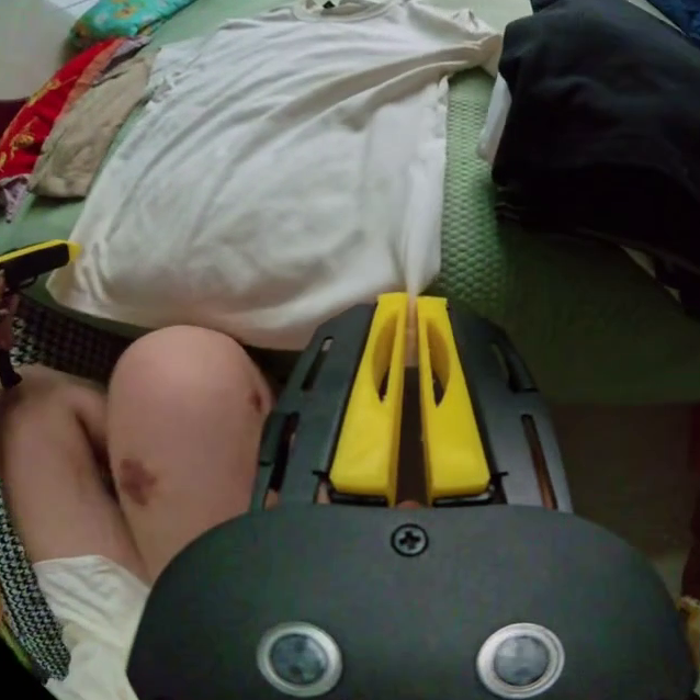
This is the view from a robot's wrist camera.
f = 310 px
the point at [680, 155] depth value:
7.7 centimeters
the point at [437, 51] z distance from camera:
24.4 centimeters
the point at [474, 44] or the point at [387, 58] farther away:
the point at [387, 58]
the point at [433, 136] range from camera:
23.6 centimeters
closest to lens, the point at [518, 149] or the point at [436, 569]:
the point at [436, 569]
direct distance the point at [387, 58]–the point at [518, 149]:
28.6 centimeters
